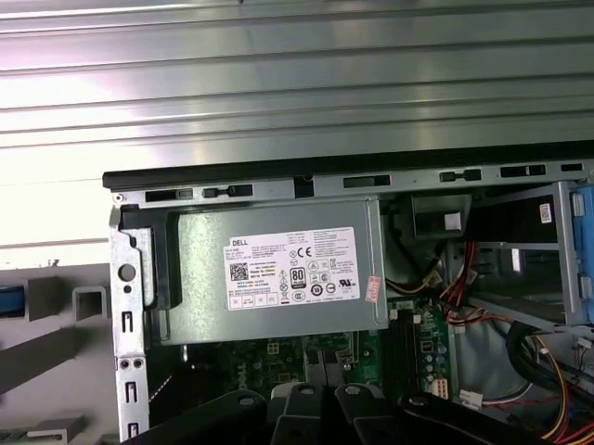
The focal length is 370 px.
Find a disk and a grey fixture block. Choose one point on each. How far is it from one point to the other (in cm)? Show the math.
Disk: pixel (7, 302), depth ~ 31.0 cm
Grey fixture block: pixel (84, 300), depth ~ 33.1 cm
Gap in the image plane ~ 5.4 cm
Depth gap = 33.1 - 31.0 = 2.1 cm
Distance = sqrt(gap in the image plane**2 + depth gap**2) = sqrt(5.4**2 + 2.1**2) = 5.8 cm
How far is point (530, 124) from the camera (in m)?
0.385
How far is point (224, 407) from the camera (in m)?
0.100
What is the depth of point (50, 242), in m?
0.371
